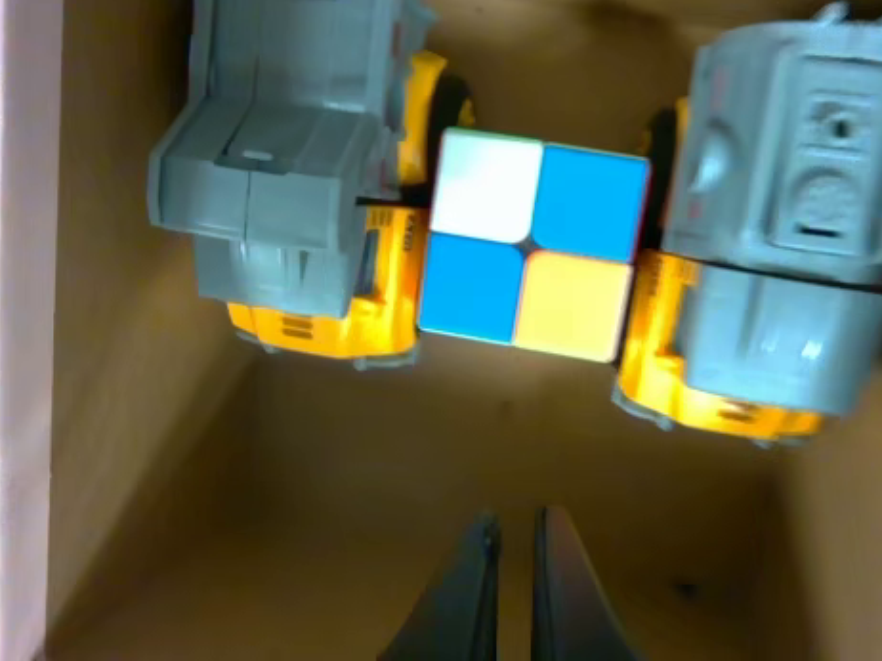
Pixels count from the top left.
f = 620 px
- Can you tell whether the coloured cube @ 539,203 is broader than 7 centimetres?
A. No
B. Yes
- A
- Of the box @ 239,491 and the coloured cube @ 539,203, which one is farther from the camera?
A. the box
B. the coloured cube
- A
